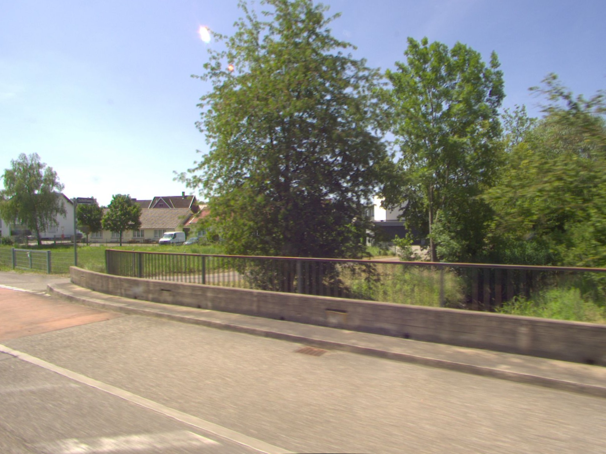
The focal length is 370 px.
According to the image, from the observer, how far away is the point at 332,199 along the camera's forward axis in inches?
419

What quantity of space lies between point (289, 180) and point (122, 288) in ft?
18.8

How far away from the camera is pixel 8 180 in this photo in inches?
2297

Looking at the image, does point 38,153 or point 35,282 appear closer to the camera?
point 35,282

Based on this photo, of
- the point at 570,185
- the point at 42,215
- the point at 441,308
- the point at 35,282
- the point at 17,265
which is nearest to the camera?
the point at 570,185

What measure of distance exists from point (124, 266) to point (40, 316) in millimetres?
3642

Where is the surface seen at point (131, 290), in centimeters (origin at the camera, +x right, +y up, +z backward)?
(-373, -133, -835)

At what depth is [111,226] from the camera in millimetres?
60825

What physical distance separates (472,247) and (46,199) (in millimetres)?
65143

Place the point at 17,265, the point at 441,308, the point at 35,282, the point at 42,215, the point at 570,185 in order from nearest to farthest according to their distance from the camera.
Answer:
the point at 570,185, the point at 35,282, the point at 441,308, the point at 17,265, the point at 42,215

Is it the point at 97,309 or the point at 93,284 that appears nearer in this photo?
the point at 97,309

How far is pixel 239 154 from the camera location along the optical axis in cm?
1156

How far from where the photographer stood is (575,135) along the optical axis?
7.88 m

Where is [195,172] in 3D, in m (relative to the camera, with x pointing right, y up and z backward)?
(-3.24, 1.59, -11.52)

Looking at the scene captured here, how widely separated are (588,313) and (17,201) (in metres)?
69.6

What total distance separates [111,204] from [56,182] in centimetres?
1125

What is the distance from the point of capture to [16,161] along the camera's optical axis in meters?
59.5

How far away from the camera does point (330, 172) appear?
10.8 m

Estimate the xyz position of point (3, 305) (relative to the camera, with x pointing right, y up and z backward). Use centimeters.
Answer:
(-641, -164, -837)

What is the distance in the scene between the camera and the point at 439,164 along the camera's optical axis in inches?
967

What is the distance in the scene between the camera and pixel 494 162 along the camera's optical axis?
2284cm

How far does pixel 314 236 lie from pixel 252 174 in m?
2.83

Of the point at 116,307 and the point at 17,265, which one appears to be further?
the point at 17,265
